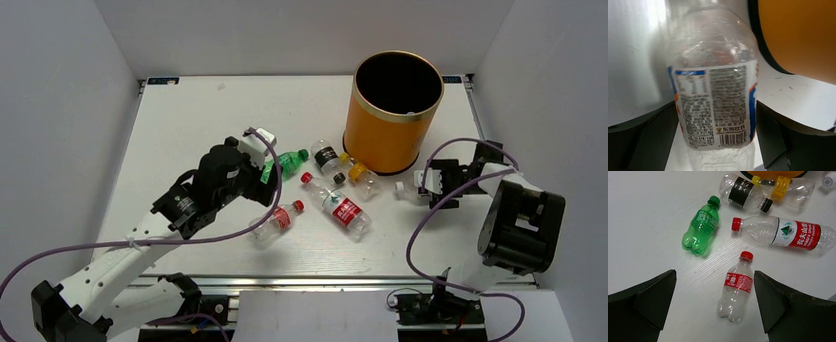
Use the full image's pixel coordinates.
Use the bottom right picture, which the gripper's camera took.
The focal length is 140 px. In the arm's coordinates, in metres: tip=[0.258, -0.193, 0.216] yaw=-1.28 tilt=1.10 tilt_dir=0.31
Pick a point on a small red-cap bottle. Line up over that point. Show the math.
Small red-cap bottle: pixel (737, 285)
Where the gripper would land: (720, 282)
Offset right in the image ≈ 0.036 m
Offset up in the image ≈ -0.008 m
Image right, in the arm's axes = (cos(yaw), sin(yaw)) = (cos(-1.28), sin(-1.28)) = (0.287, -0.958)
Image up, in the arm's axes = (-sin(yaw), cos(yaw)) = (0.958, 0.287)
Move = offset right · image right + offset up · image up = 0.036 · (0.287, -0.958) + (-0.008) · (0.958, 0.287) = (0.003, -0.037) m
Target = tip + move = (0.258, -0.193) + (0.003, -0.037) = (0.261, -0.230) m
Length of the move = √(0.003² + (-0.037)²) = 0.037 m
Already lined up (within 0.02 m)? 0.037 ≥ 0.02, so no
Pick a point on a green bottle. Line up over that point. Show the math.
Green bottle: pixel (701, 228)
Where the gripper would land: (720, 282)
Offset right in the image ≈ -0.043 m
Offset up in the image ≈ 0.119 m
Image right, in the arm's axes = (cos(yaw), sin(yaw)) = (cos(-1.28), sin(-1.28)) = (0.287, -0.958)
Image up, in the arm's axes = (-sin(yaw), cos(yaw)) = (0.958, 0.287)
Move = offset right · image right + offset up · image up = -0.043 · (0.287, -0.958) + 0.119 · (0.958, 0.287) = (0.102, 0.075) m
Target = tip + move = (0.258, -0.193) + (0.102, 0.075) = (0.360, -0.118) m
Length of the move = √(0.102² + 0.075²) = 0.127 m
Already lined up (within 0.02 m)? 0.127 ≥ 0.02, so no
